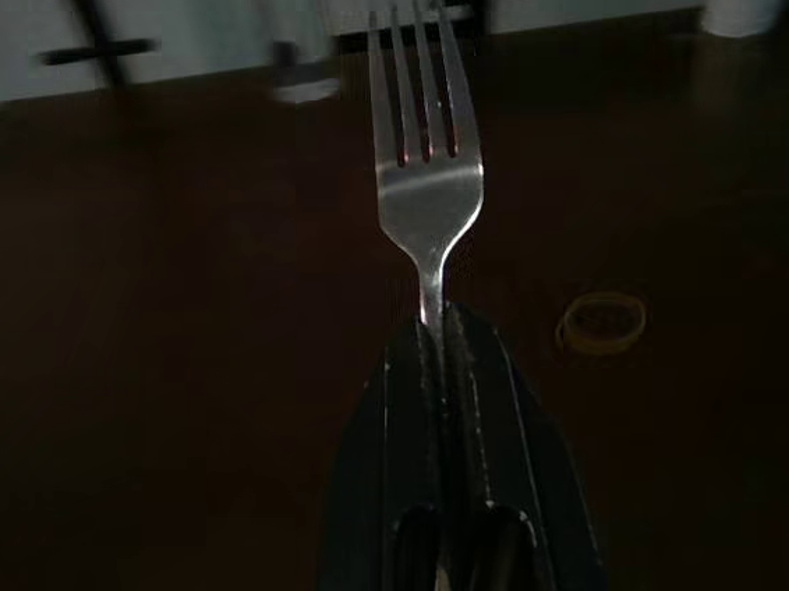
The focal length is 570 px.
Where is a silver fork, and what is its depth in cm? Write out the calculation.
Pixel: (430, 187)
Endpoints: (378, 187), (481, 181)
Apparent size = √((481 - 378)² + (187 - 181)²) = 103 px
Real size ≈ 2.2 cm
Depth = focal length × real size / apparent size = 570 × 2.2 / 103 = 12.2 cm
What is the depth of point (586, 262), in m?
0.33
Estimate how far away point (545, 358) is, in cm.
27.3
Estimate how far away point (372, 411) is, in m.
0.08
